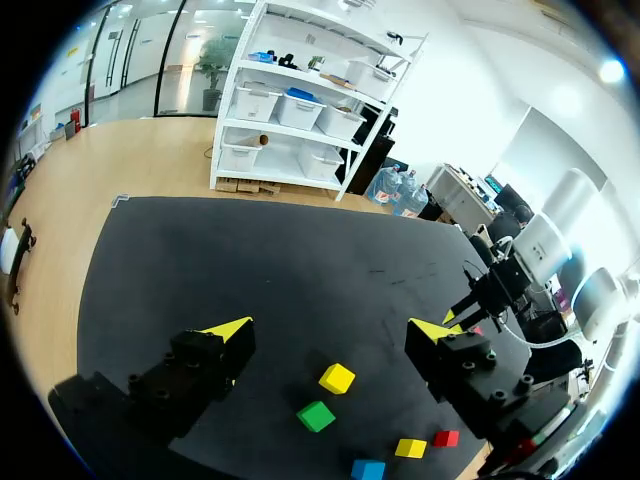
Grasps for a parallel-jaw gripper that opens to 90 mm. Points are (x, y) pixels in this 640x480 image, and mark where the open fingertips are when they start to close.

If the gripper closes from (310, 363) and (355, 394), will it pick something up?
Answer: Yes

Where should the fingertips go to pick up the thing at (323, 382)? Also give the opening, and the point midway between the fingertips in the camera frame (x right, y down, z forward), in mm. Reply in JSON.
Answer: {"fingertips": [[317, 369], [349, 389]], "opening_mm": 54, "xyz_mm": [5, 178, 235]}

